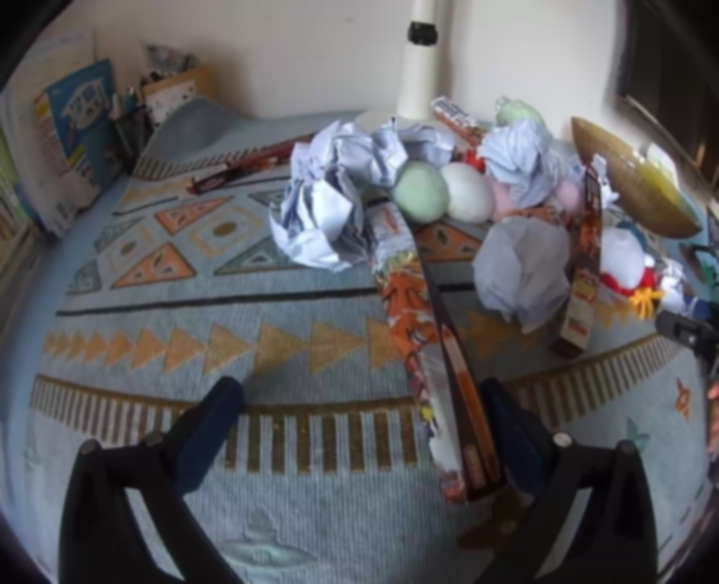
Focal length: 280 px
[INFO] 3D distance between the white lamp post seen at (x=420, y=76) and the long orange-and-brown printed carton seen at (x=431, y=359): 32.4 cm
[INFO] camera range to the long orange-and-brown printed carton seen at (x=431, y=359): 9.8 cm
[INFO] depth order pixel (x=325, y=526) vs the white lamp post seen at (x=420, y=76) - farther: The white lamp post seen at (x=420, y=76)
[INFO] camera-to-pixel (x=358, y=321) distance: 14.1 cm
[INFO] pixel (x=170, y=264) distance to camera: 16.9 cm
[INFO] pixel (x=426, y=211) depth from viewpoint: 16.8 cm
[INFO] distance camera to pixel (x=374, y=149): 15.4 cm
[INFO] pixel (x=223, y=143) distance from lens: 29.8 cm
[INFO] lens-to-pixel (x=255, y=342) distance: 13.4 cm
